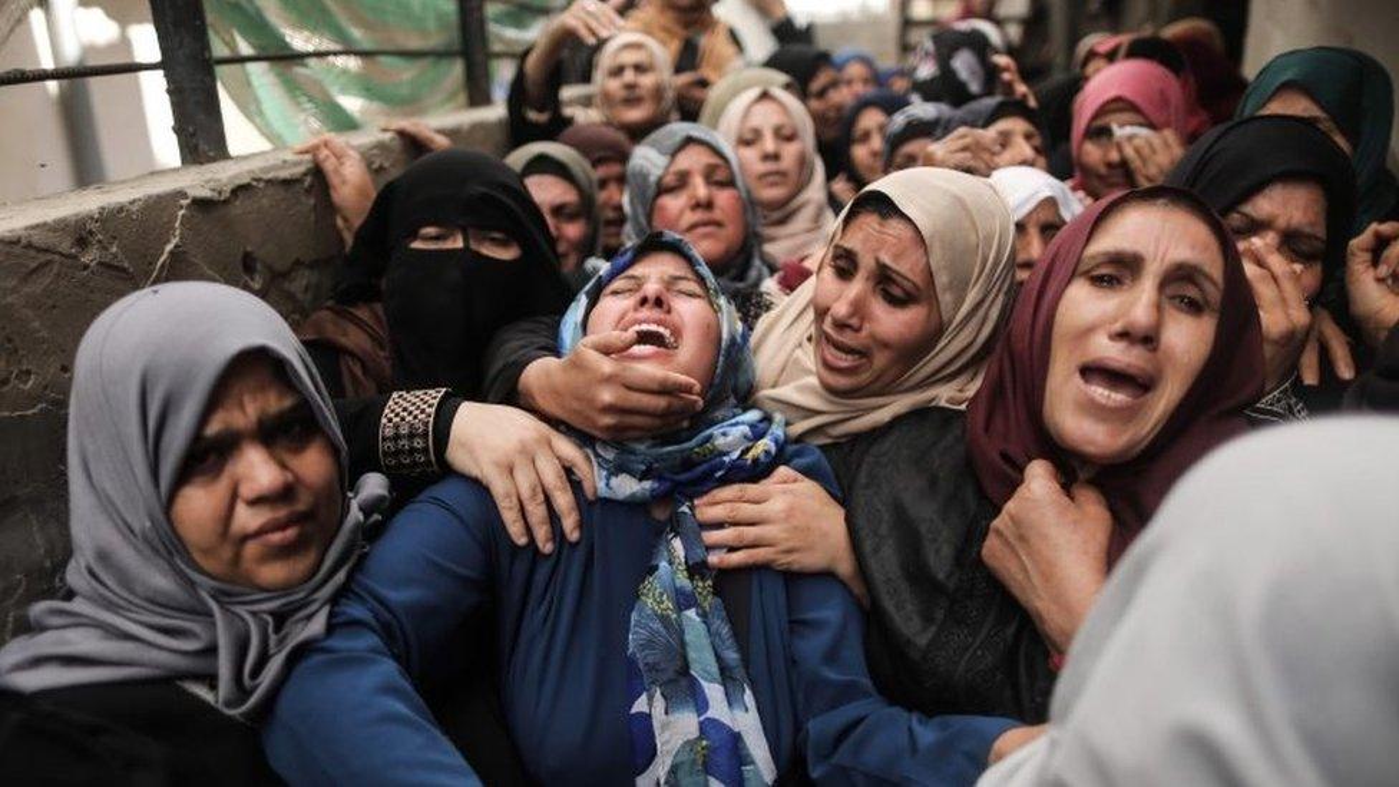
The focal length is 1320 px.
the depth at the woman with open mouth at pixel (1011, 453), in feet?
around 4.3 ft

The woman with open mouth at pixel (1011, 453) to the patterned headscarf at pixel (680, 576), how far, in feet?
around 1.2 ft

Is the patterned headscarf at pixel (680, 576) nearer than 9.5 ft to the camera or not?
yes

